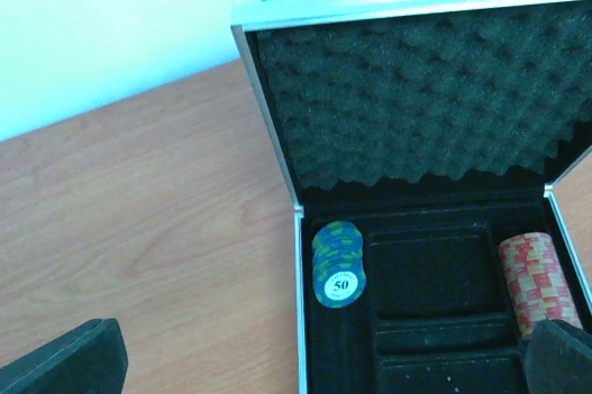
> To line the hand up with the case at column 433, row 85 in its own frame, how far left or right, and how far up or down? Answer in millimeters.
It's 57mm to the right and 23mm up in the gripper's frame.
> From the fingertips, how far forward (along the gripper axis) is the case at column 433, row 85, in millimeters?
The case at column 433, row 85: 163mm.
